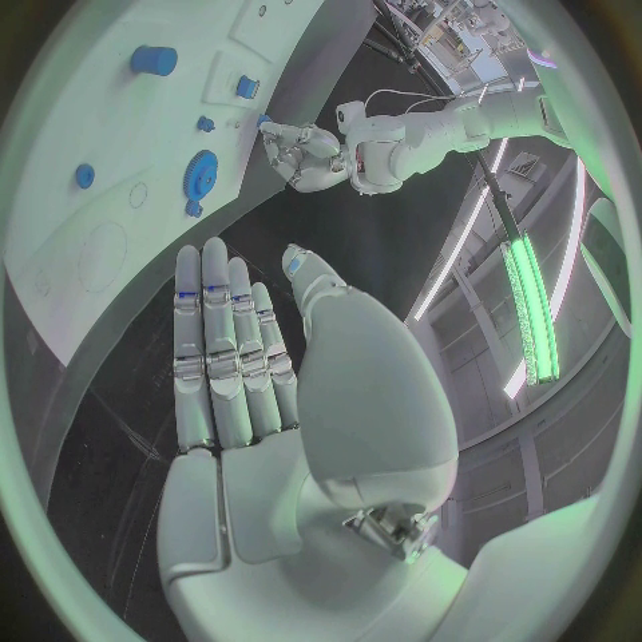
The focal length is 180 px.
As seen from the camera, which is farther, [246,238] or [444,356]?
[444,356]

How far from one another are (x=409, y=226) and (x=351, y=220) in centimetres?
39.0

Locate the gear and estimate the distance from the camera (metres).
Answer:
(202,173), 0.175 metres

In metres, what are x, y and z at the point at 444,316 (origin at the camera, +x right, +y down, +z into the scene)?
(2.124, -0.047, 2.493)

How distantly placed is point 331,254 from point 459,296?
255.4cm

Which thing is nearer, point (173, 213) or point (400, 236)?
point (173, 213)

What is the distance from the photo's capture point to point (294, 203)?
888mm

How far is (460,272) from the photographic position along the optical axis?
2.136 m

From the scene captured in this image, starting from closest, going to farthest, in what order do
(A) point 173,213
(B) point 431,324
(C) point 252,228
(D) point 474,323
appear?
1. (A) point 173,213
2. (C) point 252,228
3. (D) point 474,323
4. (B) point 431,324

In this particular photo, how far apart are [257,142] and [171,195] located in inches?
8.32

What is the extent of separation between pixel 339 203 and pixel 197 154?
0.873m

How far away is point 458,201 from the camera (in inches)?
36.64

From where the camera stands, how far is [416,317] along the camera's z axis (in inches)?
84.36

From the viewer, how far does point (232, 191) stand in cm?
31.0

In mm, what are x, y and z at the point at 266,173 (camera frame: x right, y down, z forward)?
(-131, -324, 425)

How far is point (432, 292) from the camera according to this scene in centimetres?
200.6

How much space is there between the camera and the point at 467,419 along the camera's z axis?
1886 millimetres

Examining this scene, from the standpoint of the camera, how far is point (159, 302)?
0.580m
